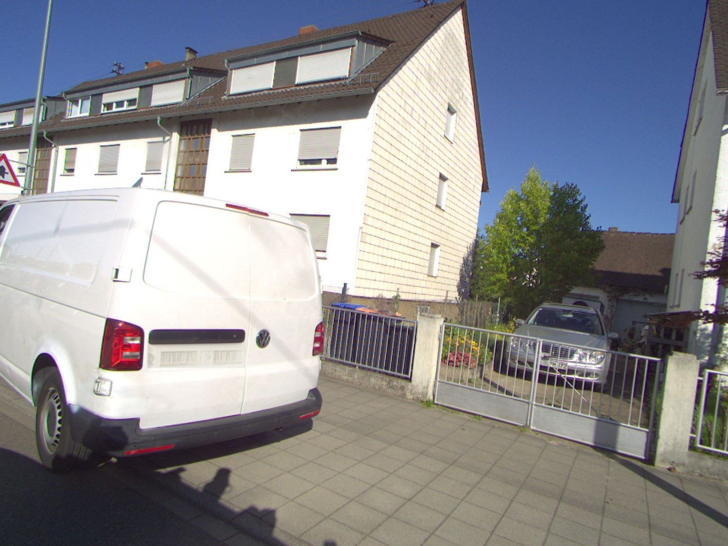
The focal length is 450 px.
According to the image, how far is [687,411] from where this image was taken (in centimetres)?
449

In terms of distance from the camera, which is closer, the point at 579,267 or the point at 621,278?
the point at 579,267

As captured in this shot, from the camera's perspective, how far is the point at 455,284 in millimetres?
21132

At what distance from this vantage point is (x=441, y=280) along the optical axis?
19.5 metres

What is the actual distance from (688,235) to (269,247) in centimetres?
1434

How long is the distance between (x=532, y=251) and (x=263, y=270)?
17.1 metres

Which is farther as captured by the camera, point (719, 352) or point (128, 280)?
point (719, 352)

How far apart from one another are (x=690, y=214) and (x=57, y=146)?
27799 millimetres

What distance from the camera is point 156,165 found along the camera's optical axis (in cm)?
1912

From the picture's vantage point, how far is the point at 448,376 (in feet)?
25.2

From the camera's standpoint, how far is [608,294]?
903 inches

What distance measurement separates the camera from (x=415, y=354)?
611cm

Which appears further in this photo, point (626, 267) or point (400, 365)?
point (626, 267)

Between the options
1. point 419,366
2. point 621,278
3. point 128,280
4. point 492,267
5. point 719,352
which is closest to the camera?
point 128,280

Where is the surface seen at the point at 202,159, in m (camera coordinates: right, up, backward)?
(-6.33, 4.30, -17.72)

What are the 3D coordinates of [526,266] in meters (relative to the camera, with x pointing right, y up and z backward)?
(6.24, 0.24, -17.27)

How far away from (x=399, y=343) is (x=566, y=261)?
1288 cm

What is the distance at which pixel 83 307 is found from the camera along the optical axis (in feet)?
9.26

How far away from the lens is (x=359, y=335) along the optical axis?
6620 millimetres

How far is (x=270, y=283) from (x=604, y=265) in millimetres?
24463

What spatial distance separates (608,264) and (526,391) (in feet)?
63.5

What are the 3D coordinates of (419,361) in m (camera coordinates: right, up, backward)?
(0.74, -1.13, -5.95)

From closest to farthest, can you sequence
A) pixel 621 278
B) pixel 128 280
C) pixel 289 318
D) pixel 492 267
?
pixel 128 280
pixel 289 318
pixel 492 267
pixel 621 278
